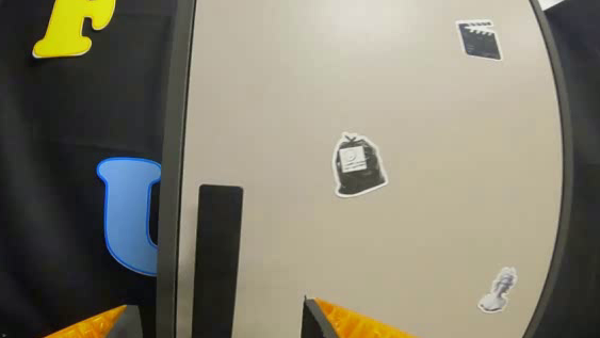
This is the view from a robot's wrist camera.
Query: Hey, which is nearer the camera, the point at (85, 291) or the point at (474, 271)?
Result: The point at (474, 271)
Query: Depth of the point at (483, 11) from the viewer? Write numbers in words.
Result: Twenty-seven centimetres
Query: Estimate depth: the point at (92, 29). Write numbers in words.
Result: Sixty-nine centimetres
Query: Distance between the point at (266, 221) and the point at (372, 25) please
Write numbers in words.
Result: Twenty centimetres
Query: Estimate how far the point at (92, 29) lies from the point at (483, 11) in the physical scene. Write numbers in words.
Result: Eighty-six centimetres
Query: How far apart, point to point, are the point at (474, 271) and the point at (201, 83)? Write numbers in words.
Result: Twenty-nine centimetres
